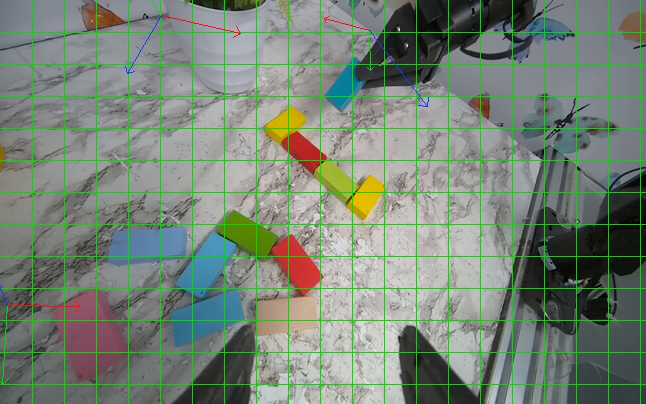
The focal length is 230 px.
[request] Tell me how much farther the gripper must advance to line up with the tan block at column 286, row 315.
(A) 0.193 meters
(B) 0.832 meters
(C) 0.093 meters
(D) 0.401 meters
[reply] C
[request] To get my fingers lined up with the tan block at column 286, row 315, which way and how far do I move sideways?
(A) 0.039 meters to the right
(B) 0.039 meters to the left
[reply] B
